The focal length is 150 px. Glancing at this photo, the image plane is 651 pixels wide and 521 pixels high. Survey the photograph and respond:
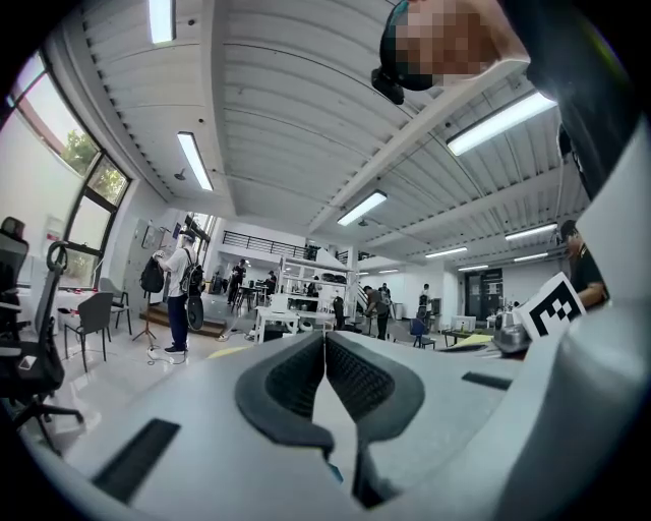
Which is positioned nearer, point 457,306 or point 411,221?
point 411,221

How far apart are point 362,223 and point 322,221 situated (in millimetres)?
946

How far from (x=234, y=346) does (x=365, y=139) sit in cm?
379.9

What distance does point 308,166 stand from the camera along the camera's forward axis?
209.4 centimetres

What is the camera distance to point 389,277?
5.748 m

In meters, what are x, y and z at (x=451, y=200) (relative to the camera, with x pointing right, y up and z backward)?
(2.363, 1.046, -2.266)

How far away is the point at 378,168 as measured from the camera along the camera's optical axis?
67.91 inches

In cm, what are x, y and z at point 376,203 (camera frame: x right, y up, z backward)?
(79.0, 80.5, -213.2)

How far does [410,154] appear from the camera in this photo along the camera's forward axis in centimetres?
160.8

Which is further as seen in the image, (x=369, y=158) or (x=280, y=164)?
(x=280, y=164)

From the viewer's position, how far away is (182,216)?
11.933 ft

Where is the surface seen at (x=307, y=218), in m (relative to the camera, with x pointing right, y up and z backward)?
(-0.394, 0.989, -3.795)

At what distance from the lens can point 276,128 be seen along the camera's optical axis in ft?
4.828

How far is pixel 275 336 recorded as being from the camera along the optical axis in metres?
2.277

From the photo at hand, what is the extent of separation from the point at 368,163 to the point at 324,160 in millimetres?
606

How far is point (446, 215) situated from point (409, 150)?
1.812 metres

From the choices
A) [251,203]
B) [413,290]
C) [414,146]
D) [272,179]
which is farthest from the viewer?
[413,290]

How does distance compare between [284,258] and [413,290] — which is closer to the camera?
[284,258]

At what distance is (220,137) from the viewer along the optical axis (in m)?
1.386

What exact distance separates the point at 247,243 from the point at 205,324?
3502mm

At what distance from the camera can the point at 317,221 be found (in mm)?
3616

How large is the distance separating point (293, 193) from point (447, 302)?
600.7cm

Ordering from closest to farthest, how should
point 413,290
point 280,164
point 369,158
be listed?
point 369,158 < point 280,164 < point 413,290
